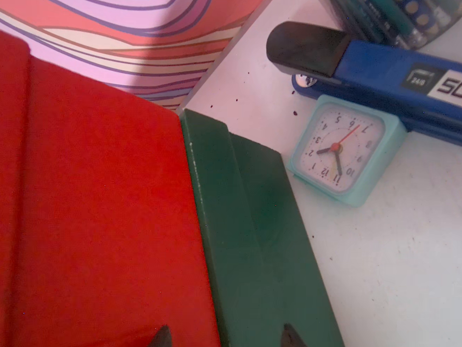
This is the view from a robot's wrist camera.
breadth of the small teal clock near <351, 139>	63 mm
